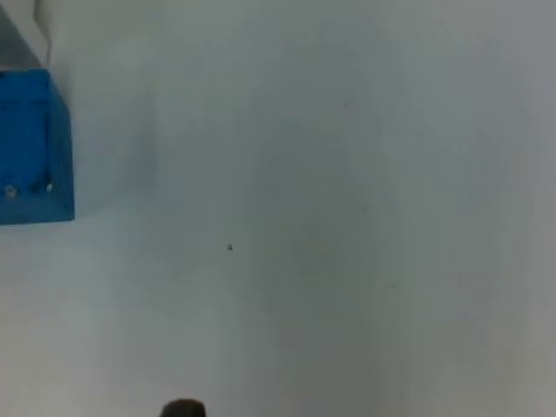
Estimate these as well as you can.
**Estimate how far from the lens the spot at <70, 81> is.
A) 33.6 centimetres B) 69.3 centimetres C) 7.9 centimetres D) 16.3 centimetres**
A) 33.6 centimetres

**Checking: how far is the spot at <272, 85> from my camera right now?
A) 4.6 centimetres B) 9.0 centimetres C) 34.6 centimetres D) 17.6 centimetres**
C) 34.6 centimetres

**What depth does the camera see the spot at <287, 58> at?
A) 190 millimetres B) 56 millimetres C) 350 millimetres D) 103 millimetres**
C) 350 millimetres

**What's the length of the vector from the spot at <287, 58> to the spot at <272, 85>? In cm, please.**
1.5 centimetres

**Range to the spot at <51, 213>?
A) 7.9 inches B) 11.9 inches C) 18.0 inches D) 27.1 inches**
B) 11.9 inches

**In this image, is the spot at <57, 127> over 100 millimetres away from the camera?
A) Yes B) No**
A) Yes

